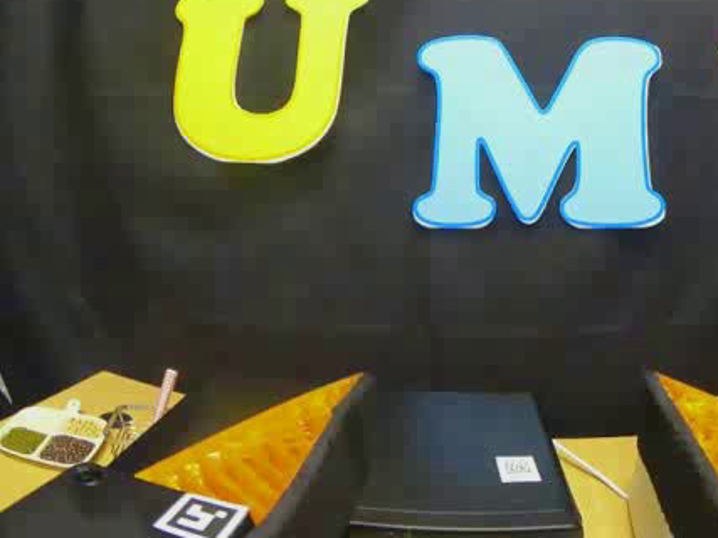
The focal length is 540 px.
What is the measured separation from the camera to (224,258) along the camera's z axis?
796 mm

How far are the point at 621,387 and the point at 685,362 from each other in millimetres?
107

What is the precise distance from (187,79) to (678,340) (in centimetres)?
86.7

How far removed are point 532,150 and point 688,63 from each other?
0.288 metres

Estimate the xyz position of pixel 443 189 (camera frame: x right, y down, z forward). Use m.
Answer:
(0.113, -0.123, 0.718)

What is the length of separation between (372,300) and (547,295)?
9.52 inches

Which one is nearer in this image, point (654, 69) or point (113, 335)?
point (654, 69)

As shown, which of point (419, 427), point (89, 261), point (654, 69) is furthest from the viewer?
point (89, 261)

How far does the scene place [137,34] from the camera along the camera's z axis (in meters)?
0.784

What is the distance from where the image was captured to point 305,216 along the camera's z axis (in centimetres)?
76.3

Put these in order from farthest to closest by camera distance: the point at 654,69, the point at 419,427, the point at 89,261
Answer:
the point at 89,261 → the point at 654,69 → the point at 419,427

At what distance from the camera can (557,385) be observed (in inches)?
28.91

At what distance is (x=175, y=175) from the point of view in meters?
0.793

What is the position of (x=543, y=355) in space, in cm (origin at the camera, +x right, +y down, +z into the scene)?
(25.1, 14.7, 73.1)

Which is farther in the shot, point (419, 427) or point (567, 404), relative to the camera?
point (567, 404)

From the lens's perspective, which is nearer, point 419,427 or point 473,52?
point 419,427

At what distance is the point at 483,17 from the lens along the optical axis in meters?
0.675

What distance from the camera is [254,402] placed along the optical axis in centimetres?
50.3

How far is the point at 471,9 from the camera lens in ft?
2.221

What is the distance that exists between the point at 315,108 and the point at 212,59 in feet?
0.653

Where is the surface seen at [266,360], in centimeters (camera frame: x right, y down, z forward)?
(-14.6, 16.1, 80.9)

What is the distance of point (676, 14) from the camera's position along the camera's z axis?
61.0 centimetres

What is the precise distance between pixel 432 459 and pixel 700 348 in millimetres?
530
